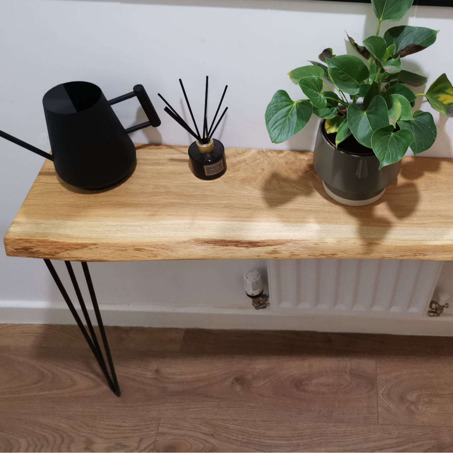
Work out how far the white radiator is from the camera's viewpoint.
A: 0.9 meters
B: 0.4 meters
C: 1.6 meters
C
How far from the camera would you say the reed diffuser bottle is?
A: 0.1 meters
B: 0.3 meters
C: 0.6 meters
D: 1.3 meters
D
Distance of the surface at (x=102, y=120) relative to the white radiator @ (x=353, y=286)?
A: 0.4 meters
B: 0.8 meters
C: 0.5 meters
B
